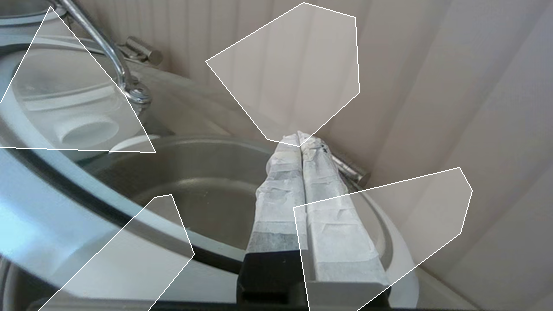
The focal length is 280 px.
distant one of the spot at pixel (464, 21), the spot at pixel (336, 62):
the spot at pixel (336, 62)
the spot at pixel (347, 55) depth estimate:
353 mm
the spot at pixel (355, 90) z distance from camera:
363 mm
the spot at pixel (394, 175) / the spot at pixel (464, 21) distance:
189 mm
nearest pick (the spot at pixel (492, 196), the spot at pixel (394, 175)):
the spot at pixel (492, 196)
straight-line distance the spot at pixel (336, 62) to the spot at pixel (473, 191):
225 mm
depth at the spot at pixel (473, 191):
301 mm
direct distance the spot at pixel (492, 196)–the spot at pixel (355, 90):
195 mm
